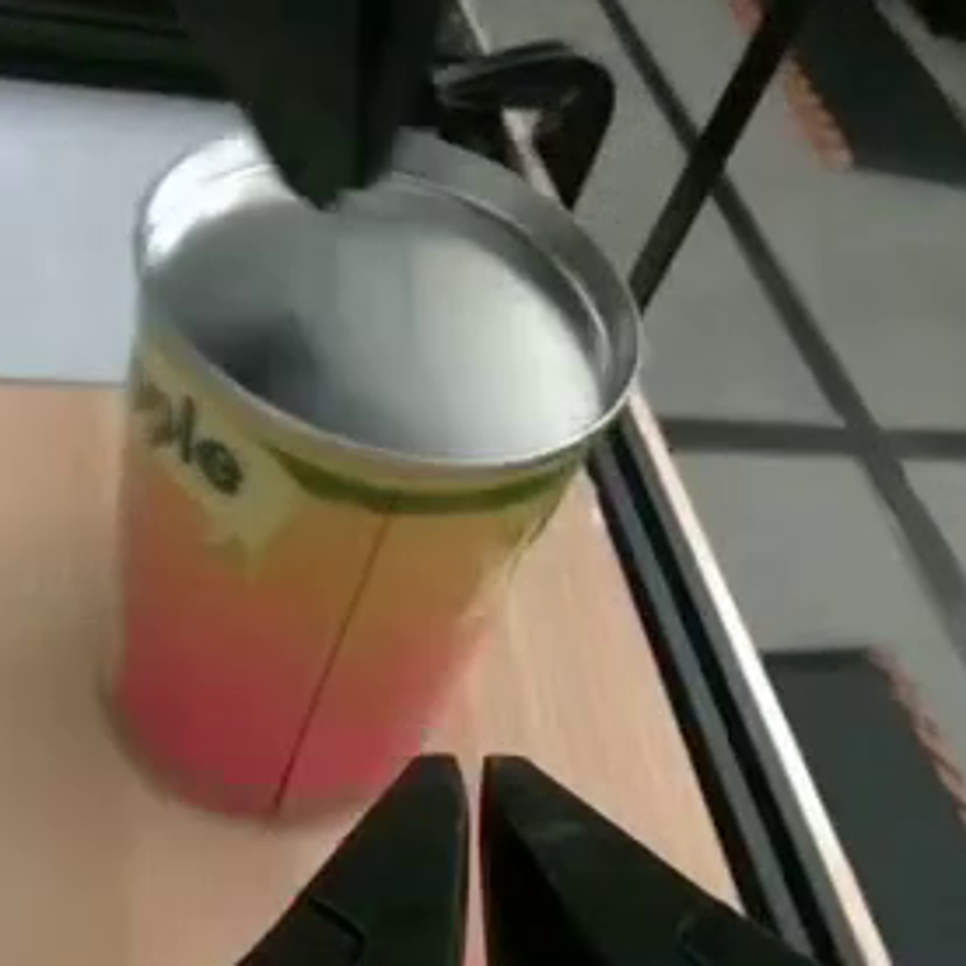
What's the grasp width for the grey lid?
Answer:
2.6 inches
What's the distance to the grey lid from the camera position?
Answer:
5.9 inches
